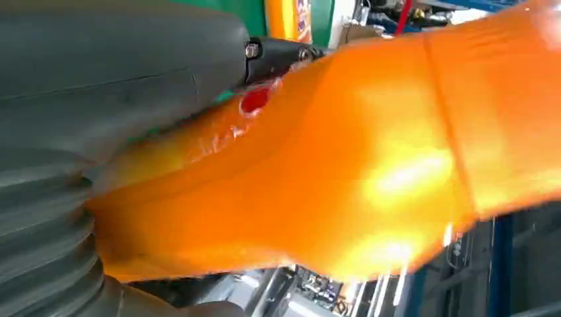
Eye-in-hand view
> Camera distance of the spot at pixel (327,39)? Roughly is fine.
Approx. 90 cm
